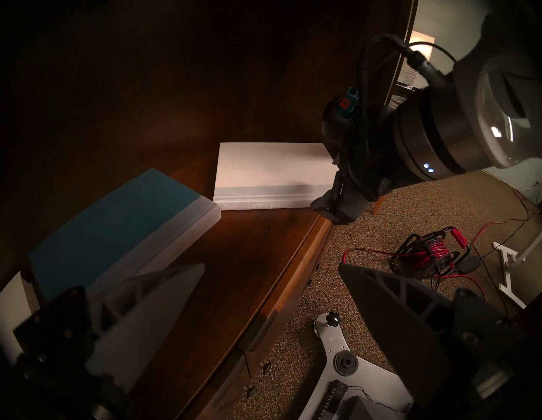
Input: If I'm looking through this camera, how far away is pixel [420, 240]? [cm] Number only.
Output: 94.6
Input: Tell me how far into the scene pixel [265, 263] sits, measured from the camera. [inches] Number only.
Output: 10.6
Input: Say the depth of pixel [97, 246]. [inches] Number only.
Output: 9.0
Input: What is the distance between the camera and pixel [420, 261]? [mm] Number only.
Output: 984
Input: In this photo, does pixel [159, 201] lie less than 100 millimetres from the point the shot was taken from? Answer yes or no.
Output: No.
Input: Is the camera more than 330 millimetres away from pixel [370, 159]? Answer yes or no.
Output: No.
